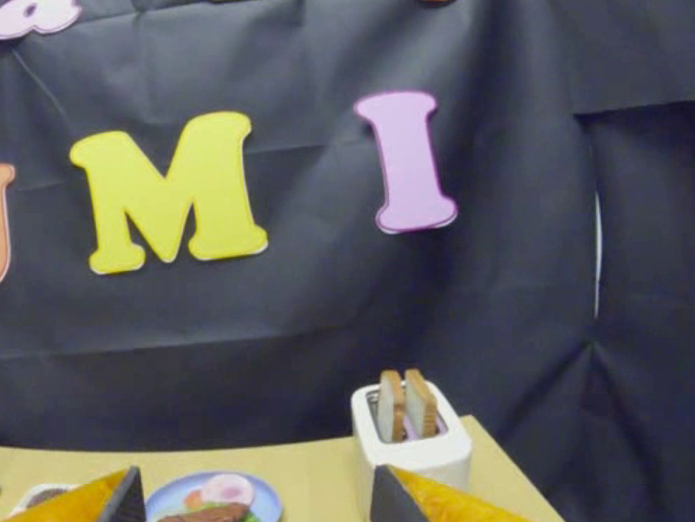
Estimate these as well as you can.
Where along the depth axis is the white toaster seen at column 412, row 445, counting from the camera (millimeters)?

440

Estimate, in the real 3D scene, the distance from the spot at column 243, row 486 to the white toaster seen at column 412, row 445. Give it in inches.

11.0

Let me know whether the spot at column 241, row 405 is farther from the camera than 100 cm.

no

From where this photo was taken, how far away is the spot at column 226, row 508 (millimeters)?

489

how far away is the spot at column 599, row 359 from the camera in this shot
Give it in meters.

0.838

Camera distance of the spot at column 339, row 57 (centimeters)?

83.6

